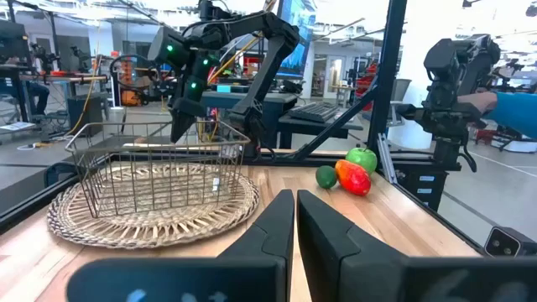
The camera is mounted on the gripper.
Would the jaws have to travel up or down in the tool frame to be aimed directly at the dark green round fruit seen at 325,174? down
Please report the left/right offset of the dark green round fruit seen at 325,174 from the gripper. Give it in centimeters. 8.2 cm right
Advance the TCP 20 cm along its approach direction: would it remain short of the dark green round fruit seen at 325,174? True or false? true
